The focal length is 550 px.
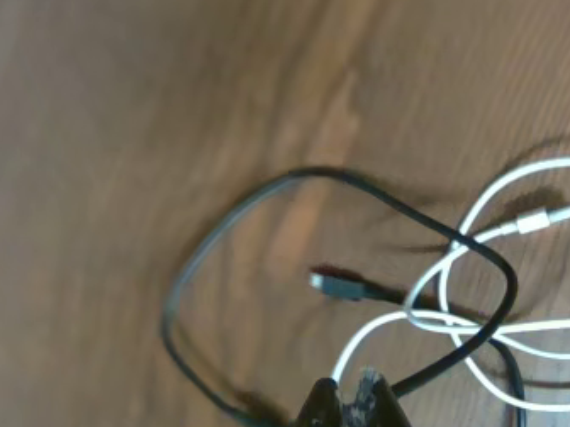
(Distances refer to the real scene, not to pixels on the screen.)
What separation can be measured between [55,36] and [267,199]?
16.9 centimetres

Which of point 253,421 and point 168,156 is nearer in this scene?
point 253,421

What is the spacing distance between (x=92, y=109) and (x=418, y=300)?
0.218m

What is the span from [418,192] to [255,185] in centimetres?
8.7

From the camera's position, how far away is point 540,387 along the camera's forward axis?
250 millimetres

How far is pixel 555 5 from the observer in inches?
10.11

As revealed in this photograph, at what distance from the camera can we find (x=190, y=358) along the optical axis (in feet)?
1.012

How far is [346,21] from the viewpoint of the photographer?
0.951 feet

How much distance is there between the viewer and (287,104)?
0.298 m

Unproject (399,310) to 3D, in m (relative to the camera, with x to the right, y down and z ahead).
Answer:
(0.058, 0.049, 0.273)

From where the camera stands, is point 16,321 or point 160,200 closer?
point 160,200

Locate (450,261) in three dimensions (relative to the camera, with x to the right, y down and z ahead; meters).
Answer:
(0.082, 0.024, 0.264)

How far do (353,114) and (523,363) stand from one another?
0.150 metres

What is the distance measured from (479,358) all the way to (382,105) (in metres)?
0.136

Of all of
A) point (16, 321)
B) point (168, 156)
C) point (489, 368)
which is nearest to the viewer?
point (489, 368)

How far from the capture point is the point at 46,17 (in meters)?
0.350

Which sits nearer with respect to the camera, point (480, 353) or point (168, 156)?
point (480, 353)

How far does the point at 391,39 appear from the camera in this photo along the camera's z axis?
28.2 cm

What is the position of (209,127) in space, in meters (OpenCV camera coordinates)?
(-0.041, -0.047, 0.312)

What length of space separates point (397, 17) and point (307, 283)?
145mm

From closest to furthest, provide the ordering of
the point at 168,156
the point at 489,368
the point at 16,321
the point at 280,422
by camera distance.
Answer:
the point at 489,368, the point at 280,422, the point at 168,156, the point at 16,321

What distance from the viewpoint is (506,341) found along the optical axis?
0.256m

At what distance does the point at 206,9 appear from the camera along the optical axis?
0.317 m
